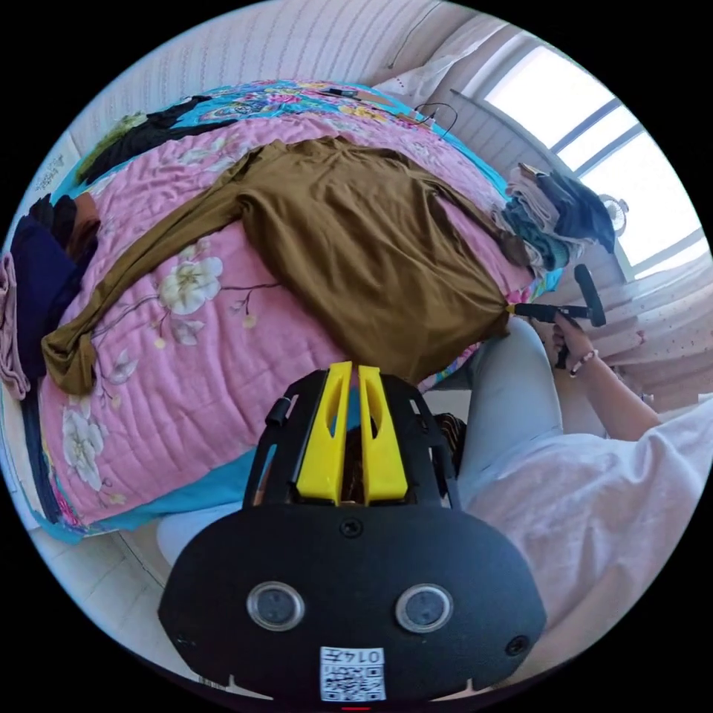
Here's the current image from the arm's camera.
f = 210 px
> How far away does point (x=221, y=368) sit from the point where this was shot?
~236 millimetres.
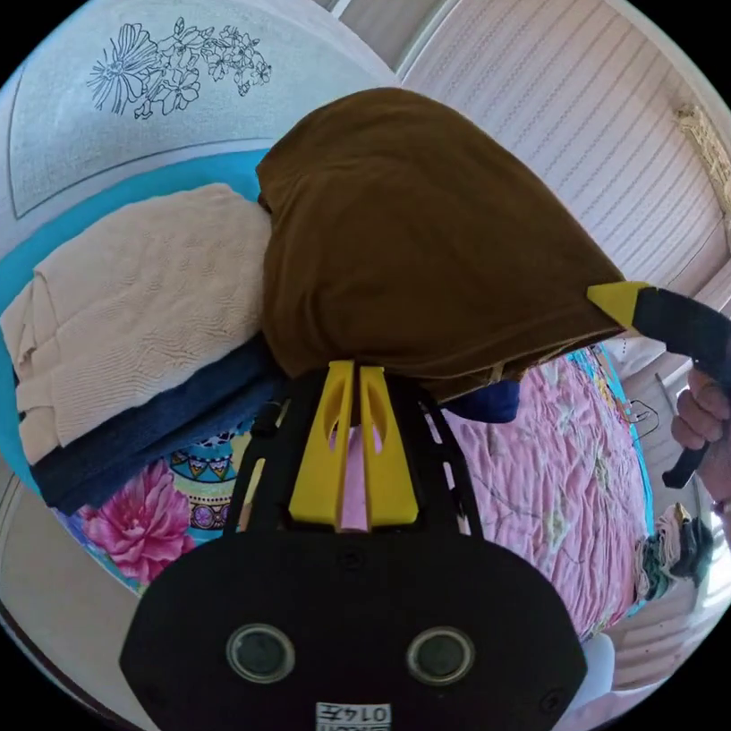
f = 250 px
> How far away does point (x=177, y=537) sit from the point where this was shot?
~164 millimetres.
